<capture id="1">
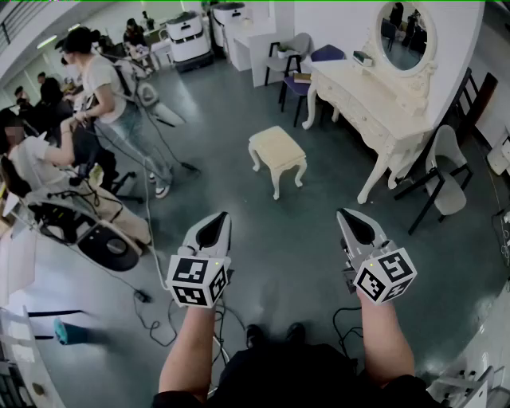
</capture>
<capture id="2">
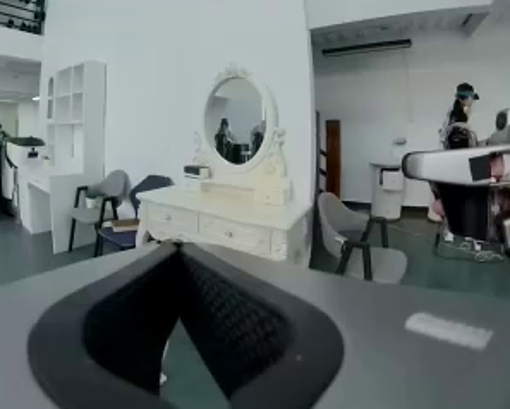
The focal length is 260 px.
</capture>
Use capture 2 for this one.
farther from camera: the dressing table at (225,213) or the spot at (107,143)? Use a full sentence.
Of the dressing table at (225,213) and the spot at (107,143), the one sitting further away is the spot at (107,143).
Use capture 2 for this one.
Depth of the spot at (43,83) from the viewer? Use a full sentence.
The distance from the camera to the spot at (43,83) is 2.54 m.
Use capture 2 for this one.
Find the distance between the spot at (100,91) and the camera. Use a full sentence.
The depth of the spot at (100,91) is 2.02 m.
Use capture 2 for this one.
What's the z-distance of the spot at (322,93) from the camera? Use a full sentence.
Along the camera's viewing axis, the spot at (322,93) is 3.83 m out.
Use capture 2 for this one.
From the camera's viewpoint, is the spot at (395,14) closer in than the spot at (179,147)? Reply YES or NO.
NO.
